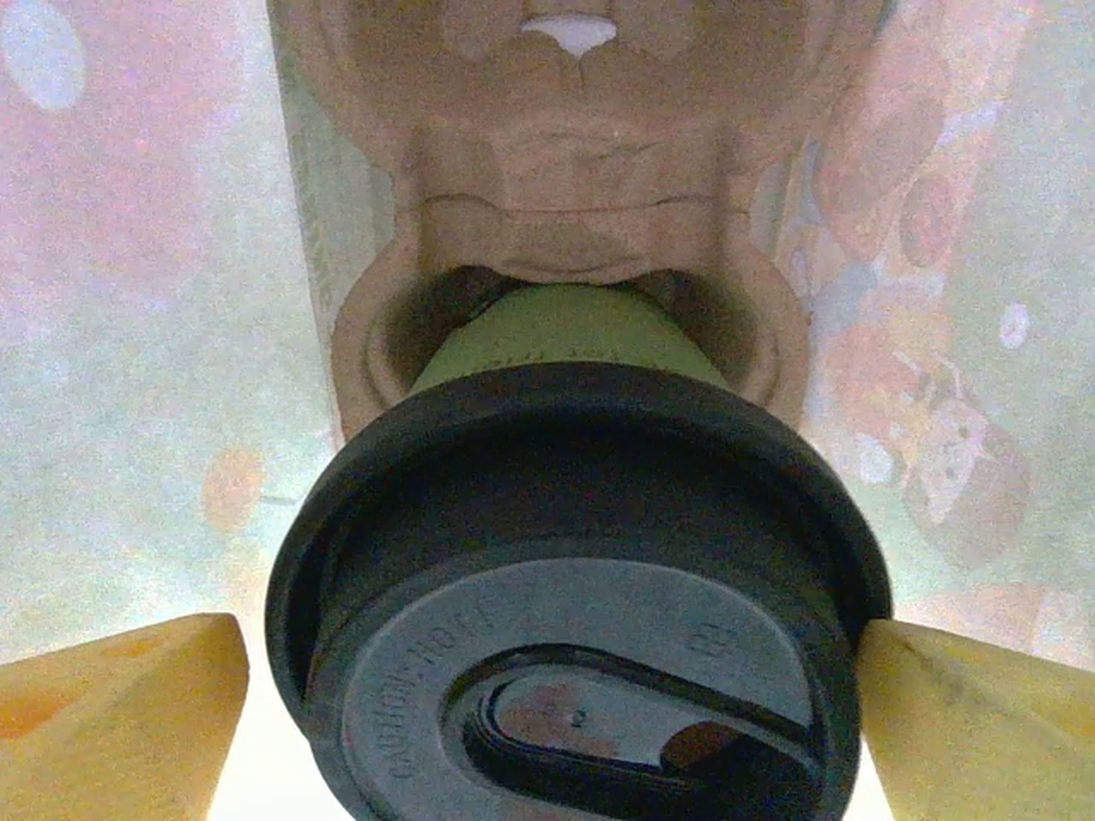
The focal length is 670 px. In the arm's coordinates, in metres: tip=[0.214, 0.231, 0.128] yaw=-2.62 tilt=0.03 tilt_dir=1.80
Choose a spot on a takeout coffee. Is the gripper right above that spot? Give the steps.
Takeout coffee: at (574, 584)
Spot straight below the gripper: (553, 650)
Gap right in the image: about 0.002 m
Gap up in the image: about 0.023 m
Image right, in the arm's axes = (cos(yaw), sin(yaw)) = (cos(-2.62), sin(-2.62)) = (-0.867, -0.498)
Image up, in the arm's axes = (-sin(yaw), cos(yaw)) = (0.498, -0.867)
Move = gap right * image right + gap up * image up = 0.002 * (-0.867, -0.498) + 0.023 * (0.498, -0.867) = (0.010, -0.021) m
Goal = tip + move = (0.214, 0.231) + (0.010, -0.021) = (0.224, 0.210) m
Length of the move = sqrt(0.010^2 + (-0.021)^2) = 0.023 m
Lined up (within 0.02 m)? 0.023 >= 0.02, so no
